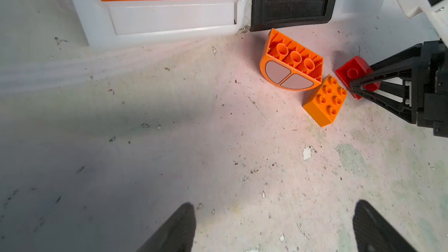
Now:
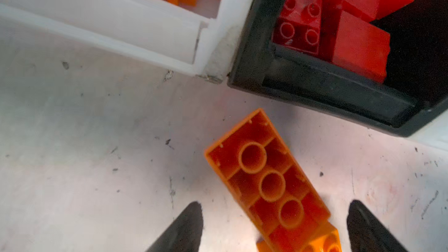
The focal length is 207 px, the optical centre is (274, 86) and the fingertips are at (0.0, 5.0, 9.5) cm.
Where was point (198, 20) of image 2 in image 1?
[232, 0]
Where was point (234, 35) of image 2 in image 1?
out of view
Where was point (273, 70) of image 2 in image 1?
[267, 10]
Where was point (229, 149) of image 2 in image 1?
[273, 49]
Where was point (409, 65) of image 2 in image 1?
out of view
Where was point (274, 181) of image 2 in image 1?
[296, 55]
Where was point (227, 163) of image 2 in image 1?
[276, 55]
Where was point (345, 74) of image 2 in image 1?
out of view
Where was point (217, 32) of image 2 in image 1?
out of view
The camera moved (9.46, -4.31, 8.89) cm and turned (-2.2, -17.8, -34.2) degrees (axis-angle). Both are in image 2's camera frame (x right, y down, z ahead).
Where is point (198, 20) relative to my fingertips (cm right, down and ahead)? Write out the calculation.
In image 1: (232, 0)
Lens distortion: small
With the camera's turn undone = (232, 0) rotated by (2.2, 17.8, 34.2) degrees = (353, -1)
Disparity in x = 353 - 198 = 155 px
Pixels from centre = 353 - 274 = 79 px
Depth = (focal length * move right - pixels from centre * move ahead) / disparity = (207 * 9.46 - 79 * 8.89) / 155 = (1958.22 - 702.31) / 155 = 1255.91 / 155 = 8.1 cm
Right of the camera = (x - centre x) * depth / focal length = (198 - 274) * 8.1 / 207 = -3.0 cm
Down from the camera = (y - centre y) * depth / focal length = (20 - 86) * 8.1 / 207 = -2.6 cm
Offset = (right, down, depth) - fingertips = (-3.0, -2.6, 8.1) - (0.0, 5.0, 9.5) = (-3.0, -7.6, -1.4) cm
Would the fingertips close on that exact spot? no
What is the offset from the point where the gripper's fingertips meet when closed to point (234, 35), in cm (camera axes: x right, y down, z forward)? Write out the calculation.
In image 1: out of view, so can't triangulate
Depth by eye: about 8.3 cm
Right of the camera = (x - centre x) * depth / focal length = (234 - 274) * 8.3 / 207 = -1.6 cm
Down from the camera = (y - centre y) * depth / focal length = (35 - 86) * 8.3 / 207 = -2.0 cm
Offset = (right, down, depth) - fingertips = (-1.6, -2.0, 8.3) - (0.0, 5.0, 9.5) = (-1.6, -7.0, -1.2) cm
Would the fingertips close on that exact spot? no
